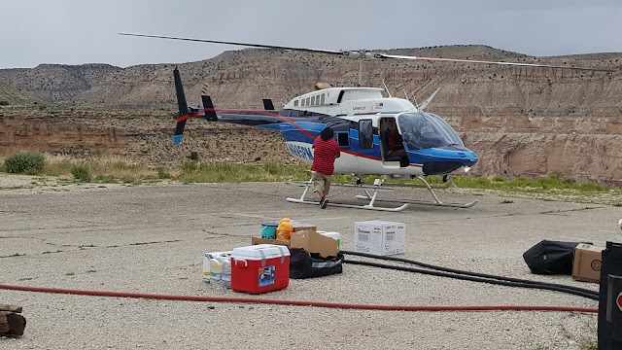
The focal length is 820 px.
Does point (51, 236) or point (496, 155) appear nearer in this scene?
point (51, 236)

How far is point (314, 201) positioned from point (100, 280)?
1123 centimetres

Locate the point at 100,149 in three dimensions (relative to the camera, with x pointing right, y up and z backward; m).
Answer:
(-13.43, 1.64, -52.47)

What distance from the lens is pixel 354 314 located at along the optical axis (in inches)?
299

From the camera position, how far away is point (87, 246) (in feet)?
38.7

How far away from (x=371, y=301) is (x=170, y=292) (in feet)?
6.74

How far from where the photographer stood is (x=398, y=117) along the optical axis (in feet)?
62.4

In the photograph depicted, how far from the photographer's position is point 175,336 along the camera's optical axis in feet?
21.7

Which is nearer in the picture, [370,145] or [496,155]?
[370,145]

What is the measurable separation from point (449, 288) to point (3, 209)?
10800 mm

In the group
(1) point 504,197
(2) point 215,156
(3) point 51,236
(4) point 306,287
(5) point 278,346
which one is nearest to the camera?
(5) point 278,346

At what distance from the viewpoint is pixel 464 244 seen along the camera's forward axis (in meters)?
12.9

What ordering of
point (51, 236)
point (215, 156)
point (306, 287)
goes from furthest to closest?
point (215, 156) → point (51, 236) → point (306, 287)

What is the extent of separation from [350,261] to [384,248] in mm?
800

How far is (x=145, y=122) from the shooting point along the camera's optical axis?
6116 centimetres

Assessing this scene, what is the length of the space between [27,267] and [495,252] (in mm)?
6478

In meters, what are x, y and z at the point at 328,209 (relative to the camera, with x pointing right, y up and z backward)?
(0.41, -0.79, -18.77)

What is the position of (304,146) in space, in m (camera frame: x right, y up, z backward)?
(-0.16, 0.74, -21.33)

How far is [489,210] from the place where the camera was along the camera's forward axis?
1920 cm

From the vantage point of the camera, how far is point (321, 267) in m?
9.45

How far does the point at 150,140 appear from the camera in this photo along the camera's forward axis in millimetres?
54375

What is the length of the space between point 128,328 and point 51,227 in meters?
7.82

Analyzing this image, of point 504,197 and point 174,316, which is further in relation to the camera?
point 504,197
